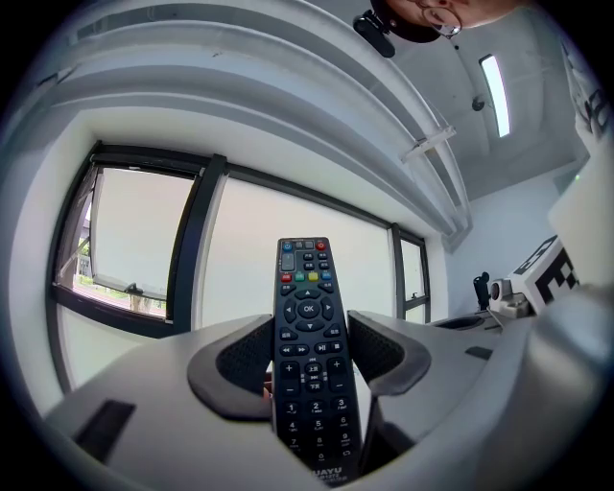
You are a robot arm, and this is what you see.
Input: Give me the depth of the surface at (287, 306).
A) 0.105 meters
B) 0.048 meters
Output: A
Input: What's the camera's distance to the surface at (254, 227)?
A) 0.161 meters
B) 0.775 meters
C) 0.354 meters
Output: B
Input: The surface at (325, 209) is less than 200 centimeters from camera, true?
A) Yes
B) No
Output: A
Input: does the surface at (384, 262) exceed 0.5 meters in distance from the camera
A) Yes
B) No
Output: A
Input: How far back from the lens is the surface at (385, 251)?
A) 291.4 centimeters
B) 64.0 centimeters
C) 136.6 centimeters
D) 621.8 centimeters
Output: C
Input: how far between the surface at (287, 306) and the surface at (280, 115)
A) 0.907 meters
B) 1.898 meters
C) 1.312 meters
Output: A
